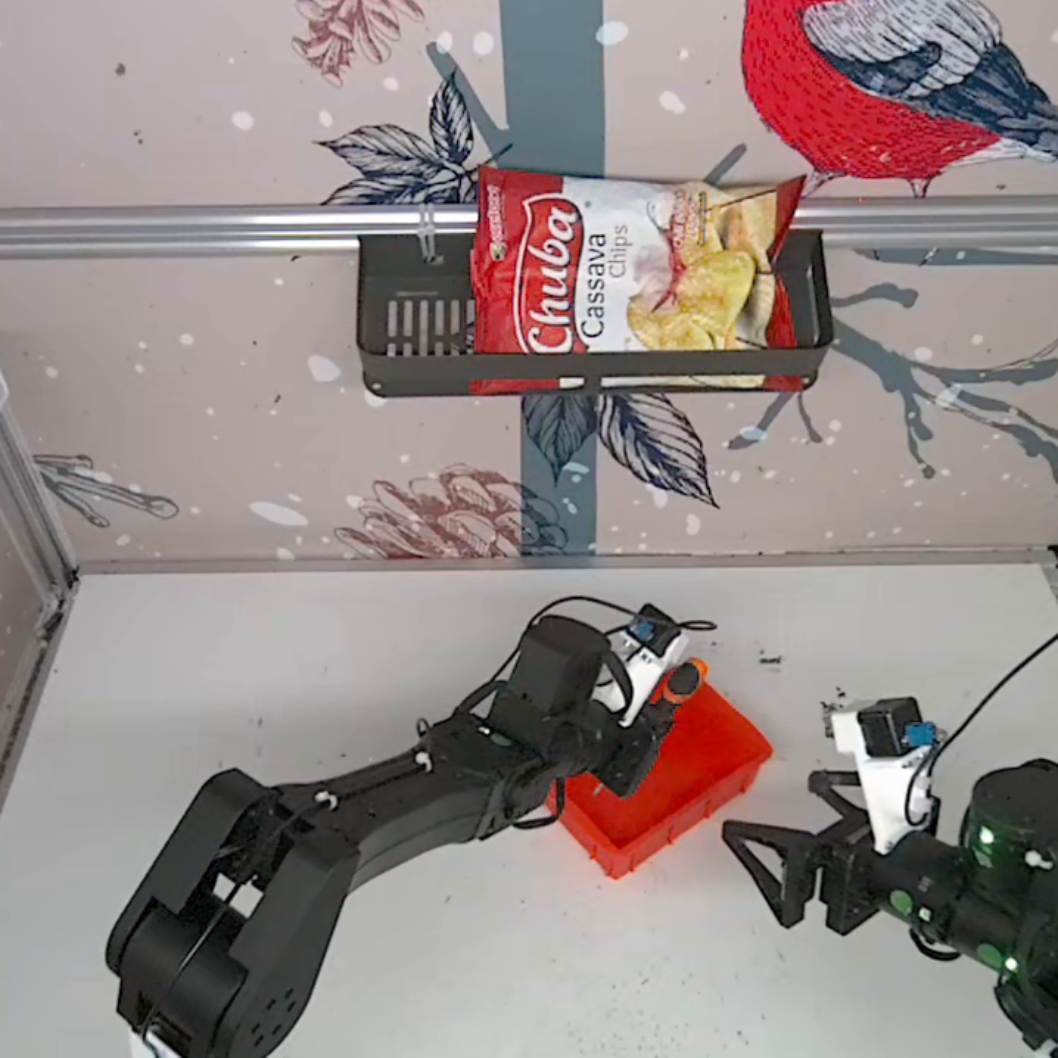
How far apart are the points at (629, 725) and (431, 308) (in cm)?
41.8
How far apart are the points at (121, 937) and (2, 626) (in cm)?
75.6
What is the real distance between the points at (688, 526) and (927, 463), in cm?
27.0
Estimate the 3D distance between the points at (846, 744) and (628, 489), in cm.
58.8
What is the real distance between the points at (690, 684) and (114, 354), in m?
0.658
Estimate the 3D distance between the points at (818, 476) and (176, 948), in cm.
91.0
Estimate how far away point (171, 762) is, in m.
1.065
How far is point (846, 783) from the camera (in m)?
0.768
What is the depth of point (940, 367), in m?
1.093
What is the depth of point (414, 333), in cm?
95.0
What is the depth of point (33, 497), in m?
1.202
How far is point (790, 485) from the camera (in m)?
1.210
